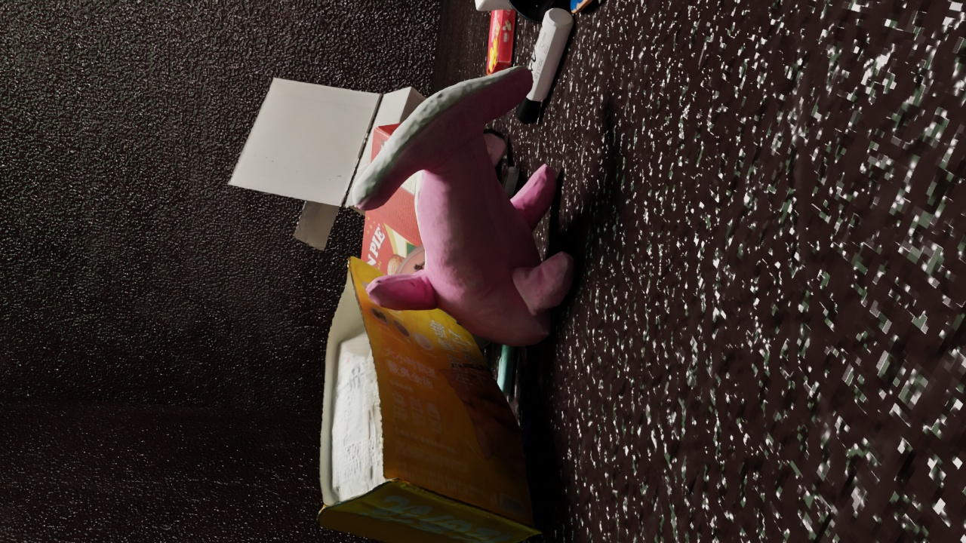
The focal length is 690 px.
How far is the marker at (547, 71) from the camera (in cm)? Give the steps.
Edges: (562, 8), (524, 123)
Real size across the line of sight ≈ 11.0 cm
Size in the image = √((562 - 524)² + (123 - 8)²) = 121 px
Distance = focal length × real size / size in the image = 690 × 11.0 / 121 = 62.7 cm
